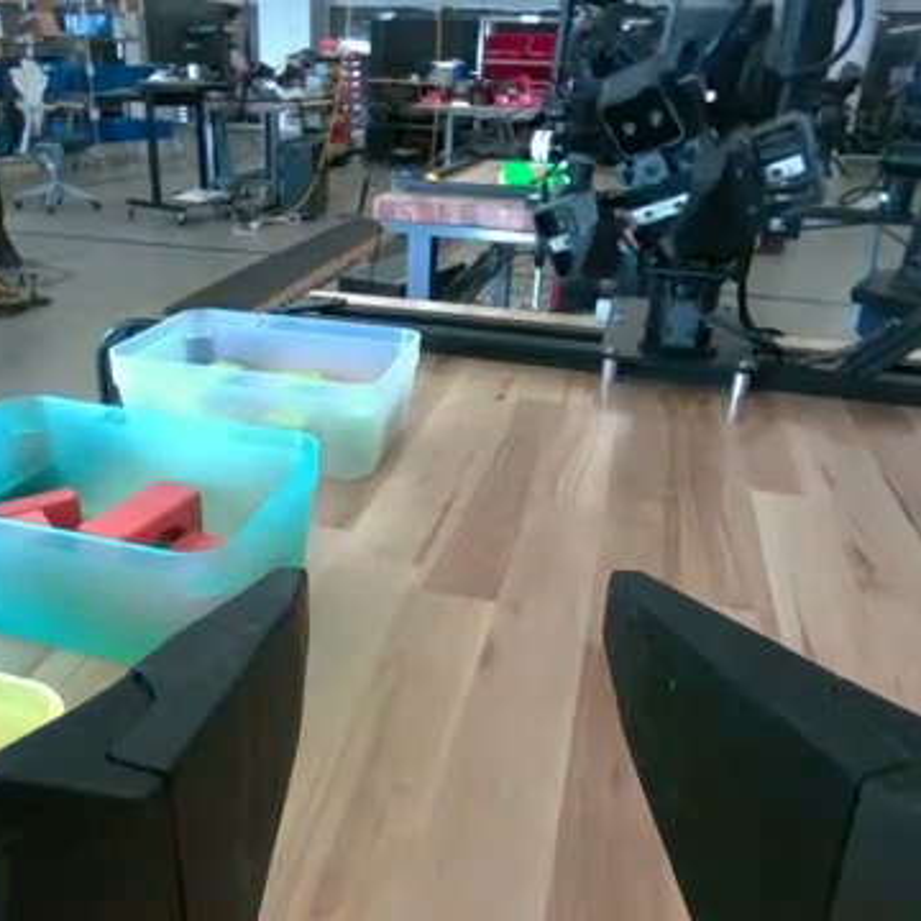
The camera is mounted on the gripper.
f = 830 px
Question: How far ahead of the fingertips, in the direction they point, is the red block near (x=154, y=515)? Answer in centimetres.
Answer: 28.0

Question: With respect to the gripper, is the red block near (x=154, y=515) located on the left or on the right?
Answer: left

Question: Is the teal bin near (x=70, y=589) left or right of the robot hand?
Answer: left

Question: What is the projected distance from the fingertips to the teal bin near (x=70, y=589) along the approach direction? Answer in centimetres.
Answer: 20.3

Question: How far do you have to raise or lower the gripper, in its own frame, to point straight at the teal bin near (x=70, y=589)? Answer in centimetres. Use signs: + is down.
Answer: 10.6

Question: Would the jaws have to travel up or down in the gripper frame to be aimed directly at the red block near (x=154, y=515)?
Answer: down

